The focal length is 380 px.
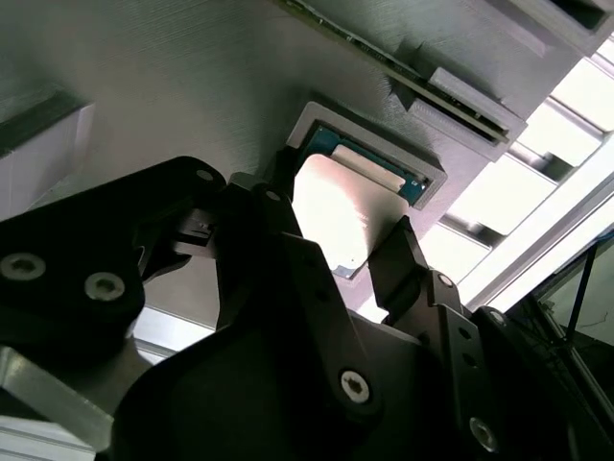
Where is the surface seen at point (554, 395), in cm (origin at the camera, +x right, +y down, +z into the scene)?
(5.7, 3.9, 8.7)

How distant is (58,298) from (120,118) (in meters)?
0.097

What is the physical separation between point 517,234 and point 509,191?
0.025m

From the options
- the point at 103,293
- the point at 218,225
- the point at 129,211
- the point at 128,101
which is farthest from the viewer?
the point at 128,101

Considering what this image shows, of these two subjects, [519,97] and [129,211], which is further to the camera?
[519,97]

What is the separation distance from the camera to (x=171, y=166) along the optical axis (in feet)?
0.359

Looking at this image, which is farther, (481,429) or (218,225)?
(218,225)

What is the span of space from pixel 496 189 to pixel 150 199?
5.36 inches

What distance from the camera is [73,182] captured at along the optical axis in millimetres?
155

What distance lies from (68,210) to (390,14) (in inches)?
4.21

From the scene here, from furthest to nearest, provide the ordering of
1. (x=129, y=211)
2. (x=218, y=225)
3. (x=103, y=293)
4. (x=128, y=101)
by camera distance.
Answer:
(x=128, y=101)
(x=218, y=225)
(x=129, y=211)
(x=103, y=293)

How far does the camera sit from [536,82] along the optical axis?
129 millimetres

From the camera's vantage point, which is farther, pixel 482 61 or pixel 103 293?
pixel 482 61

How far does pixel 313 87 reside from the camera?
132 mm

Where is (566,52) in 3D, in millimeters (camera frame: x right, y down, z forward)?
(85, -57, 123)

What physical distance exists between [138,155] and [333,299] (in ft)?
0.347

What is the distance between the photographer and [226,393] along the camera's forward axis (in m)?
0.062

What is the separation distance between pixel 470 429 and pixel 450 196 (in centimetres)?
10.4

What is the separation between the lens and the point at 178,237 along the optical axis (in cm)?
10.9

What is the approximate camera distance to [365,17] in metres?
0.119

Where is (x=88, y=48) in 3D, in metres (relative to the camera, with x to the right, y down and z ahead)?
(-0.073, -0.060, 0.126)

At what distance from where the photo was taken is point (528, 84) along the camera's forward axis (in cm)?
12.9

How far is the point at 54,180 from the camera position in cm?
13.8
